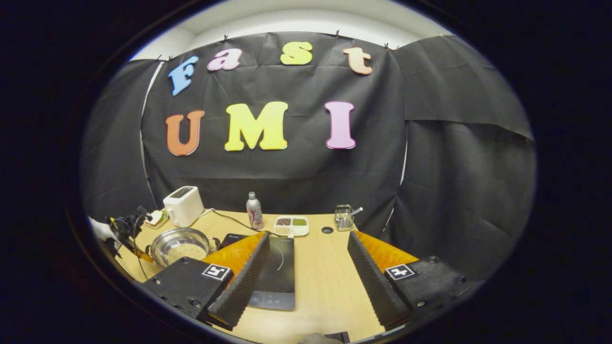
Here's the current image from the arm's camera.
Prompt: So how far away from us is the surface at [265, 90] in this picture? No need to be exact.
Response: 29 inches

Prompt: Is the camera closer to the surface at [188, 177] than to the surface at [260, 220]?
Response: No

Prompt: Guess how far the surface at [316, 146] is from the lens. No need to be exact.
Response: 32 inches

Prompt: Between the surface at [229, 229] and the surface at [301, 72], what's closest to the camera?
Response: The surface at [229, 229]

